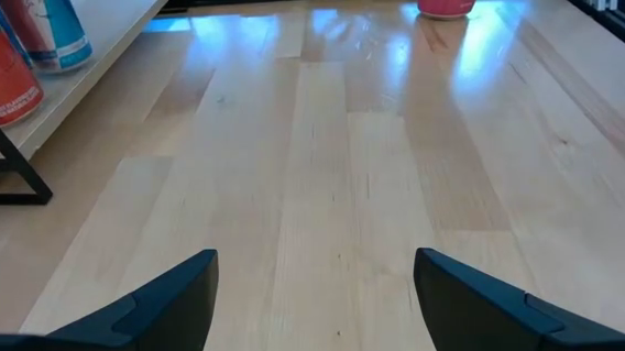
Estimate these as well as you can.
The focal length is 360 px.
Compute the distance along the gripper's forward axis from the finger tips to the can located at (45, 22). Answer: About 21.0 centimeters.
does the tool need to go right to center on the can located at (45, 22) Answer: No.
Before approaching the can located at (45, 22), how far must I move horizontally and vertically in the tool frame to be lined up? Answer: Left: 19.2 centimeters and up: 9.3 centimeters.
